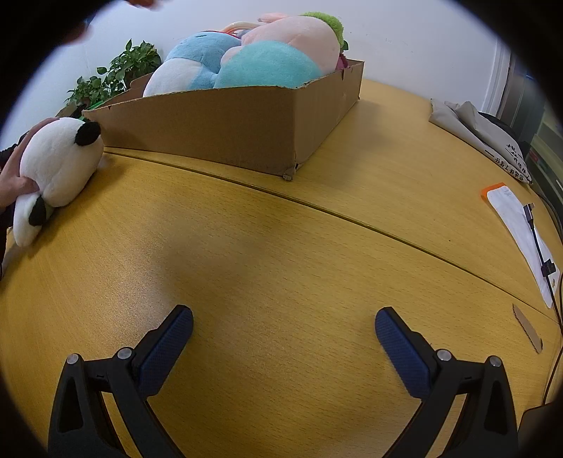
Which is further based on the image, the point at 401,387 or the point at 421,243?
the point at 421,243

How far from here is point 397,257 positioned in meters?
0.137

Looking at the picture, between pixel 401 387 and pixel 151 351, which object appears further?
pixel 401 387

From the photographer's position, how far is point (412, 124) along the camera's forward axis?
1.008 ft

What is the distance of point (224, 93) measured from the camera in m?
0.135

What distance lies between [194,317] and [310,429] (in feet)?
0.292

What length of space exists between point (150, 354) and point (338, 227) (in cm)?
13.8

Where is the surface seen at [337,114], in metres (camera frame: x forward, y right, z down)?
(0.239, 0.071, -0.167)

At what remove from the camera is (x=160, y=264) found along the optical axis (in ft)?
0.445

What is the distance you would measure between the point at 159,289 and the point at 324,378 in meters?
0.114

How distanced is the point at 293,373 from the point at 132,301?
0.370 feet

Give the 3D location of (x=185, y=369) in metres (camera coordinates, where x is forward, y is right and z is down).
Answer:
(0.095, -0.053, 0.068)

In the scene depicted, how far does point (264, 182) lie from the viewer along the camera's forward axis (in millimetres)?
183

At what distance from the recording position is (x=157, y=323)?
11.0cm

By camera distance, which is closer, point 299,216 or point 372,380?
point 372,380

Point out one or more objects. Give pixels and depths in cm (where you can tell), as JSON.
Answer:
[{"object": "potted plant", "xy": [116, 74]}, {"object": "cardboard box", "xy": [246, 130], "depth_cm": 16.0}, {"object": "white panda plush", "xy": [56, 166]}, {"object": "cable", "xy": [548, 268]}, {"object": "cardboard scrap", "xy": [528, 328]}]

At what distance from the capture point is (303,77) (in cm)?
13.2

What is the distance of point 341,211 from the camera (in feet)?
0.534
